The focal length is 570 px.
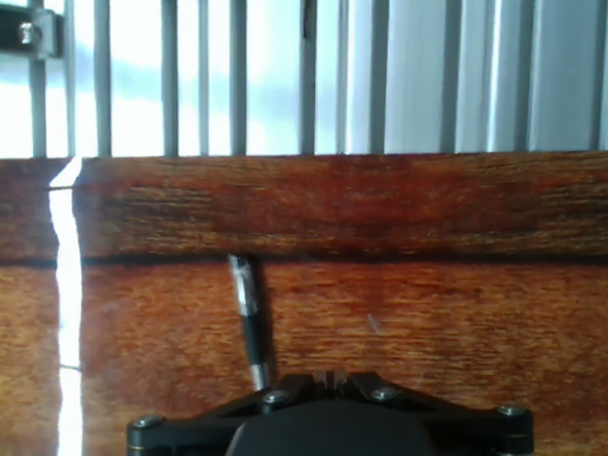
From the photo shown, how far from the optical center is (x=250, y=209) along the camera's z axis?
13.15 inches

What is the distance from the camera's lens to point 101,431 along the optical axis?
36.4cm

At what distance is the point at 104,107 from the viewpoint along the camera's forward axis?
34.2cm

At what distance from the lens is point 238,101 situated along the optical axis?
13.00 inches

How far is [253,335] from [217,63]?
15.7cm

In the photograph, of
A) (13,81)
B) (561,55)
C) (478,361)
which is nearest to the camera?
(561,55)

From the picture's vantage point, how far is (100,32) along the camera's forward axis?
338 millimetres

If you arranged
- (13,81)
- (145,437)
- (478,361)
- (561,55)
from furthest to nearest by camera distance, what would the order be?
(13,81) > (478,361) > (561,55) > (145,437)

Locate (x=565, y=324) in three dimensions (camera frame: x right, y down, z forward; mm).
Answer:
(147, 54, 314)

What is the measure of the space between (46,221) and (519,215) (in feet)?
0.907

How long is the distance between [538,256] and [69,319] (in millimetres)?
279

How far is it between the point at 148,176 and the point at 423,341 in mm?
186

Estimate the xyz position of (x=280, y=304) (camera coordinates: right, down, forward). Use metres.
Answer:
(-0.014, 0.045, 0.338)

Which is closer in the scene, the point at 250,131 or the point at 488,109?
the point at 488,109

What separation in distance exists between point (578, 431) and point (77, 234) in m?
0.313

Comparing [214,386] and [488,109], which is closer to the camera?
[488,109]

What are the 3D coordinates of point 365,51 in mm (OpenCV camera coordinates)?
(34, -99, 317)

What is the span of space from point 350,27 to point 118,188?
0.163 meters

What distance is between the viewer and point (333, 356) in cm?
33.7

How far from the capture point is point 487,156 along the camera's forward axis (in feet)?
1.020

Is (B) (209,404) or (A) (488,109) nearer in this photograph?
(A) (488,109)

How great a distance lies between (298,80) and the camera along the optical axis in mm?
324

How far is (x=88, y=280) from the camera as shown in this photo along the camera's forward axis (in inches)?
13.93
